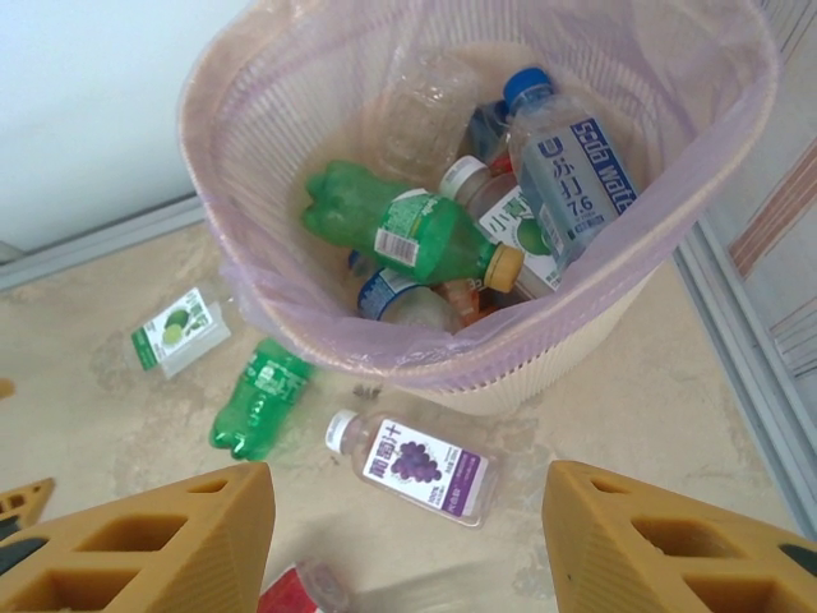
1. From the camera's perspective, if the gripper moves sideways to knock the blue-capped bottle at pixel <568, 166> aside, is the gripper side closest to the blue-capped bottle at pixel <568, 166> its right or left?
right
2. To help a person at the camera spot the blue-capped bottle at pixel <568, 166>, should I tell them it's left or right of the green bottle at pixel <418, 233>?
right
